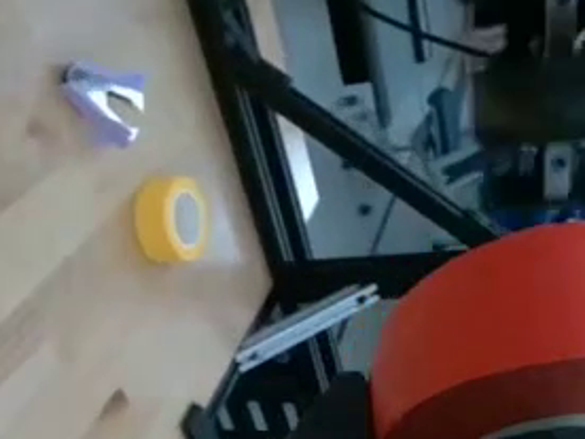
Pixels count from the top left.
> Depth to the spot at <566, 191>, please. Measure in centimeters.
24.9 centimeters.
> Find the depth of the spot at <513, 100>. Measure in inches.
8.5 inches.
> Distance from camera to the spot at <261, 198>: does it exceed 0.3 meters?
Yep.
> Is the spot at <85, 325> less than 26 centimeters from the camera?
Nope.
